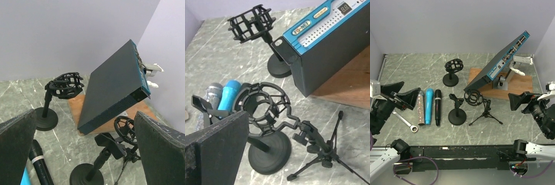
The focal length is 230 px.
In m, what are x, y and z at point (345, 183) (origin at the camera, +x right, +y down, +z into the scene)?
(0.141, 0.190, 0.451)

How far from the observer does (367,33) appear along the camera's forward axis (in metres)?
0.457

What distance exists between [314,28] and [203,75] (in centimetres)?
62.1

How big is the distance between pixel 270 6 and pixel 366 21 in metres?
0.562

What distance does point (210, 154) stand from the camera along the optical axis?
10.8cm

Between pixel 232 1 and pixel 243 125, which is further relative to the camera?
pixel 232 1

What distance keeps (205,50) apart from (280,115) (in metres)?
0.483

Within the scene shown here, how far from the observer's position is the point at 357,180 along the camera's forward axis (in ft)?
1.457

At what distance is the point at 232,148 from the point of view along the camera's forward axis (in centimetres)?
13.0

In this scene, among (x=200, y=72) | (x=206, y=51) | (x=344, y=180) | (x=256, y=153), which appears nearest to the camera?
(x=344, y=180)

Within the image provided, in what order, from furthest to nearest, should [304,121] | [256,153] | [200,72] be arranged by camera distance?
[200,72]
[256,153]
[304,121]

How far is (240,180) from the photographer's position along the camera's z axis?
0.571m

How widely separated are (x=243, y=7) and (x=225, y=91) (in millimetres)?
418

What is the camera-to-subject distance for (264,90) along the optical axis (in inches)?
27.10

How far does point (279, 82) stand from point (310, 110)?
0.147m

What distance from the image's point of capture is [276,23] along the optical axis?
0.837 m

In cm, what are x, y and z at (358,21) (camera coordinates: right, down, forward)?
(13.3, -11.8, 35.2)

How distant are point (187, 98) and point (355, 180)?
613 millimetres

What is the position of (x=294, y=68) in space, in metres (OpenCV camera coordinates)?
(0.030, -0.042, 0.391)

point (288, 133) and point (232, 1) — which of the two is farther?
point (232, 1)

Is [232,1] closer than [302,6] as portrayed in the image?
No

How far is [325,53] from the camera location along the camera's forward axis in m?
0.370

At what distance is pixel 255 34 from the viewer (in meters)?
0.519
